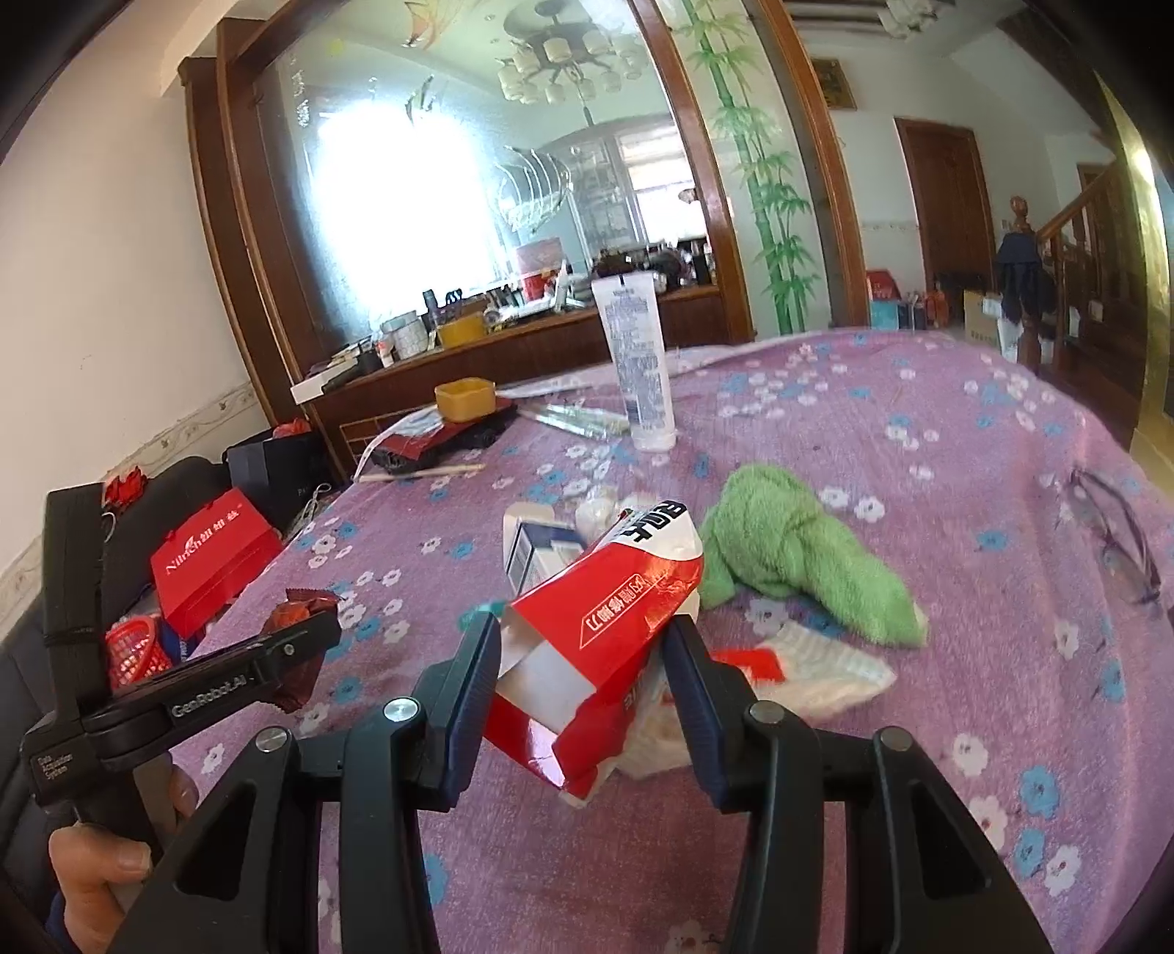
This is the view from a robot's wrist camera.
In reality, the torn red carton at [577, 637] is 3.5 cm wide.
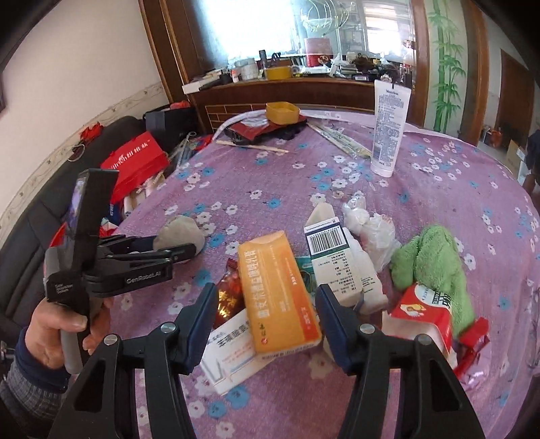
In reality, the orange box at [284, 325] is 4.5 cm wide.
